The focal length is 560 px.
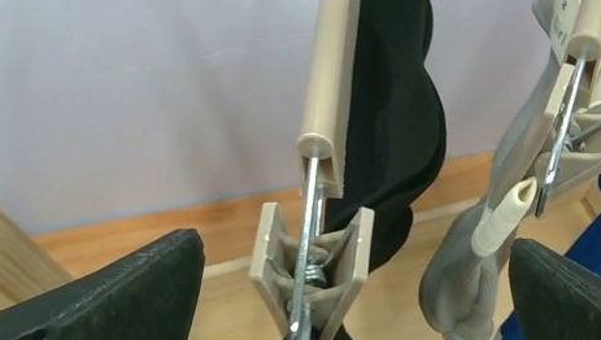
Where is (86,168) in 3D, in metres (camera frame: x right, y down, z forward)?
(-0.248, -0.002, 0.676)

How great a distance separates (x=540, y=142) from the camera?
15.1 cm

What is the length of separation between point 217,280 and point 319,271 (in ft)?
1.693

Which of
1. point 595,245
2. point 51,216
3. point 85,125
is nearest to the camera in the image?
point 595,245

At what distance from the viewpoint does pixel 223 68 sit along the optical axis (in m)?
0.588

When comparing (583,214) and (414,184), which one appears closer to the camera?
(414,184)

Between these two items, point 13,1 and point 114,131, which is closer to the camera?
point 13,1

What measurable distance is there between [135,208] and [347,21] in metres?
0.616

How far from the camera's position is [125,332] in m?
0.110

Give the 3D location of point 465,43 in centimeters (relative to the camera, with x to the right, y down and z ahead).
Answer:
(18.0, -13.8, 59.8)

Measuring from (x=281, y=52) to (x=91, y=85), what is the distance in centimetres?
19.4

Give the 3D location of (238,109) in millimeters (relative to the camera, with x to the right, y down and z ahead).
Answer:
(-68, -67, 634)

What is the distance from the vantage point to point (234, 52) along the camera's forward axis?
0.573 metres

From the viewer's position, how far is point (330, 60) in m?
0.166

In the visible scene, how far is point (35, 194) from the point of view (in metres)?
0.701

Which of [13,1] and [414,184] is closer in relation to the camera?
[414,184]

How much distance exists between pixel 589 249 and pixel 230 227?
0.537 meters

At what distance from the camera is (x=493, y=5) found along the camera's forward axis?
565 millimetres

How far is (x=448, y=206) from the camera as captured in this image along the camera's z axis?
0.643 metres

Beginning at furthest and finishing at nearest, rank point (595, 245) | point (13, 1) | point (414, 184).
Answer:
1. point (13, 1)
2. point (595, 245)
3. point (414, 184)

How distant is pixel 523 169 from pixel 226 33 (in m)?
0.438

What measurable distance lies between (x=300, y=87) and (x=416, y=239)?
0.742 feet

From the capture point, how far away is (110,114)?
24.37 inches
